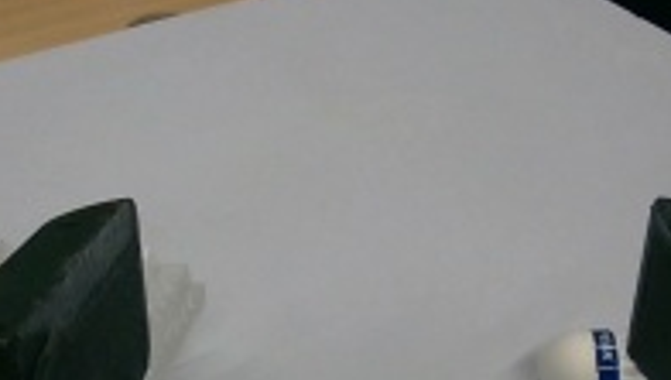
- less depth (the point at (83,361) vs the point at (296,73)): The point at (83,361)
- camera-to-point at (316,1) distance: 44 centimetres
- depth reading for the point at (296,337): 25 centimetres
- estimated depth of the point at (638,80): 43 centimetres
